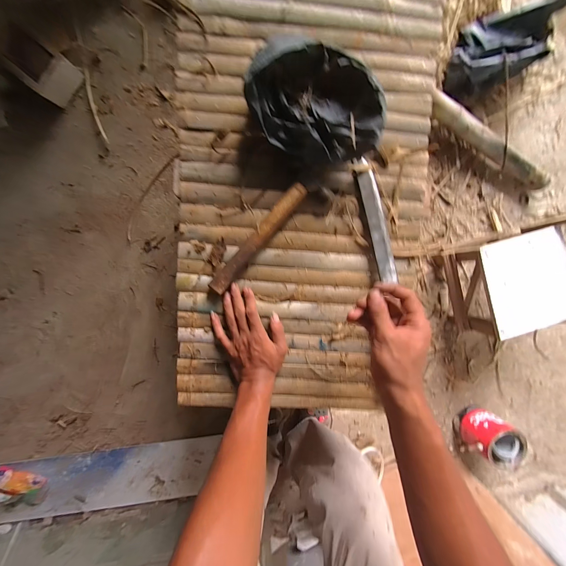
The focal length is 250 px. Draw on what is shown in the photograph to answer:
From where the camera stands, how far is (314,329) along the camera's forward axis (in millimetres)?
443

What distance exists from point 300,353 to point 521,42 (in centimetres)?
120.2

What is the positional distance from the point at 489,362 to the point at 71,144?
169.4 cm

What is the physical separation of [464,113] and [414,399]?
0.967 meters

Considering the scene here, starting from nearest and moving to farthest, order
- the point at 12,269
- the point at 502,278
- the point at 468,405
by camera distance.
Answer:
the point at 502,278
the point at 12,269
the point at 468,405

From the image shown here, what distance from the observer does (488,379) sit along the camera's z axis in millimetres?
1023

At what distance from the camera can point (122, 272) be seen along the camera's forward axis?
0.857 meters

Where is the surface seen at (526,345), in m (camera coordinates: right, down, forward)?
(0.976, 0.252, 1.019)

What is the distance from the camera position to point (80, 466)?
90.2 cm

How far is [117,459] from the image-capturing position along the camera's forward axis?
90.8 cm

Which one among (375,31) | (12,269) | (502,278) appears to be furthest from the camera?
(12,269)

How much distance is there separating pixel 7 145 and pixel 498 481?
7.186 feet

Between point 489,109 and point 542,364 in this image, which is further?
point 542,364

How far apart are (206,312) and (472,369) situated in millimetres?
1087

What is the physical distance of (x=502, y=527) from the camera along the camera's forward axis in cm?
80.2

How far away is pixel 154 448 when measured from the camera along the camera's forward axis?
929mm

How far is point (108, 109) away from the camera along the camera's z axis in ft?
2.630

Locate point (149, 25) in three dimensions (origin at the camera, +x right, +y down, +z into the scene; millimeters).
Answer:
(-413, -799, 787)

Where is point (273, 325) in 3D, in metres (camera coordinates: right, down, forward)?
(-0.015, 0.070, 0.422)

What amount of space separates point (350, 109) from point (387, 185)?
12.8 centimetres

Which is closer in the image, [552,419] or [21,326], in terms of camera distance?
[21,326]

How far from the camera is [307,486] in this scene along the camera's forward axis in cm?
61.3

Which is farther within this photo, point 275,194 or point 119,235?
point 119,235
